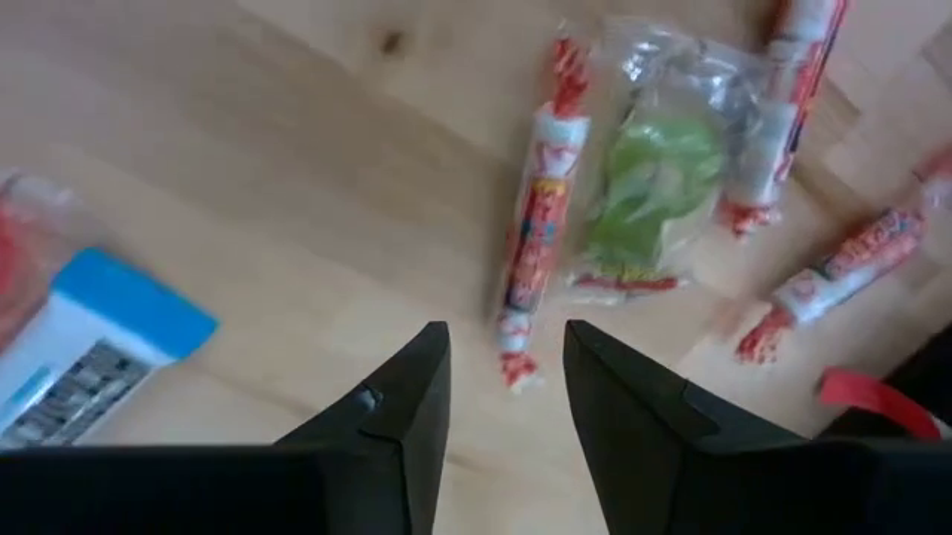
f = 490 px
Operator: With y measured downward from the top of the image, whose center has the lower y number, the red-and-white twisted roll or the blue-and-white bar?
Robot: The red-and-white twisted roll.
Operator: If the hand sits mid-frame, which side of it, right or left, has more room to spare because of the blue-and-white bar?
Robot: Right.
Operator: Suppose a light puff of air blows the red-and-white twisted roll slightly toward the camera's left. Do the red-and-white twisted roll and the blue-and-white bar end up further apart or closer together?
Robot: Closer together.
